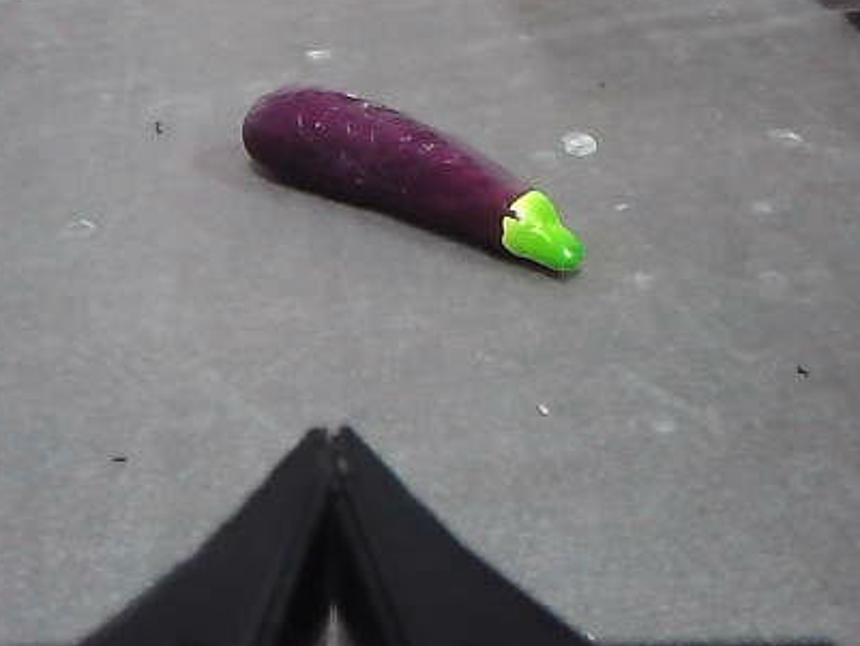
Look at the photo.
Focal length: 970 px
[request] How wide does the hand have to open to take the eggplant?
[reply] 3.9 cm
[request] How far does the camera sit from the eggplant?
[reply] 38.8 cm
